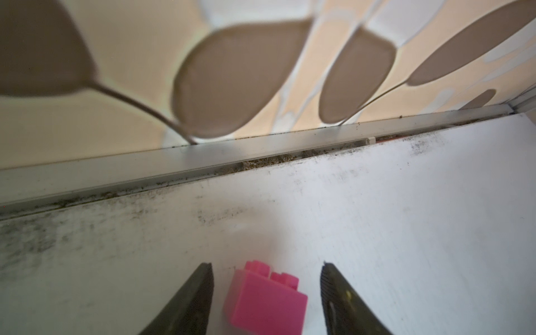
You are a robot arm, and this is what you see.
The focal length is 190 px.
> If the rule is 'grab the back rail at (203, 165) unless it is farther from the camera than the pink brick at (269, 301)', should the back rail at (203, 165) be grabbed? Return JSON.
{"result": "no"}
> If a lamp at the camera lit two equally pale objects, which would get less light, the back rail at (203, 165) or the pink brick at (269, 301)? Return JSON.
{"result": "the back rail"}
